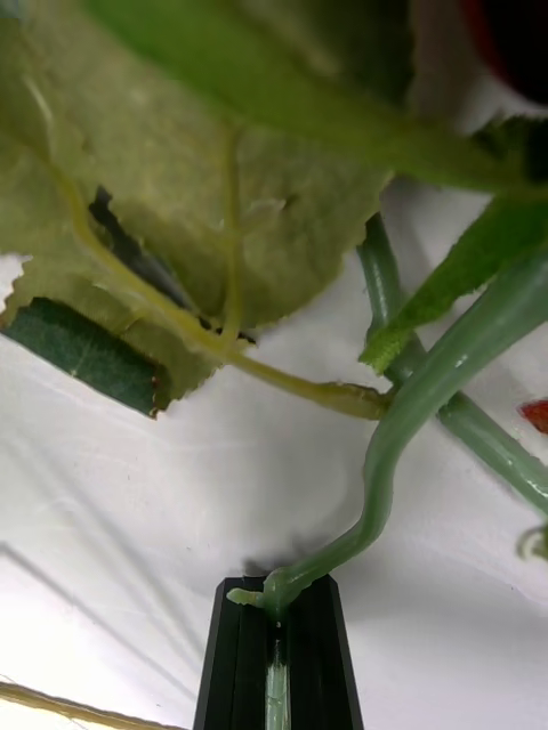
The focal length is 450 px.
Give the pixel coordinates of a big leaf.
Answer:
(230,204)

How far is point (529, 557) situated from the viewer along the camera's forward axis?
0.264 ft

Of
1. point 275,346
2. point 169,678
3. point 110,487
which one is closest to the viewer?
point 275,346

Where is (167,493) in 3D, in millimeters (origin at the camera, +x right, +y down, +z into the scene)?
(-21, 26, 92)

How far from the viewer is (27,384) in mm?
84

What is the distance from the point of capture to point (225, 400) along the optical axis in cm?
7.7

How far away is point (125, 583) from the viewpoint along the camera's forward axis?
0.367 feet

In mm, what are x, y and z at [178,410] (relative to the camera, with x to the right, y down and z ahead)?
(-16, 8, 80)

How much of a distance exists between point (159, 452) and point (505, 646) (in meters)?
0.084

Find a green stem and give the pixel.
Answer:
(389, 455)

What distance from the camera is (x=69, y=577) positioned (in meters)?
0.116

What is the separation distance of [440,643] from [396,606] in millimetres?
15

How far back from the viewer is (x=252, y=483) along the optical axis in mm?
86

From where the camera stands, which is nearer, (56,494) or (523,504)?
(523,504)

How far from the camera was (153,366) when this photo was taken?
72 millimetres

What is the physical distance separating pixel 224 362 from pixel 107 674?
0.417 ft

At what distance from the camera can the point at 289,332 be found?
2.66 inches

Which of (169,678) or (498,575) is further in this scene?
(169,678)

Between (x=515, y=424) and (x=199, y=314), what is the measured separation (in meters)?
0.051
